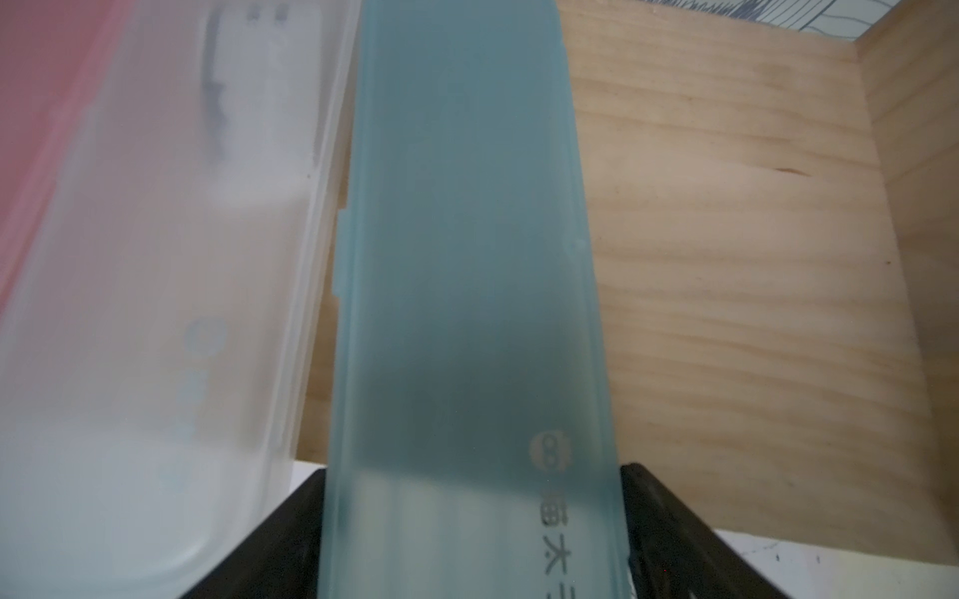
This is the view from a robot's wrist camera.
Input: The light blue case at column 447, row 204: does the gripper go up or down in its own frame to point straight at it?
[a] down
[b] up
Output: [b]
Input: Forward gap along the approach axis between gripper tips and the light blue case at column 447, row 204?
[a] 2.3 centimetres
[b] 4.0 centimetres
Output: [b]
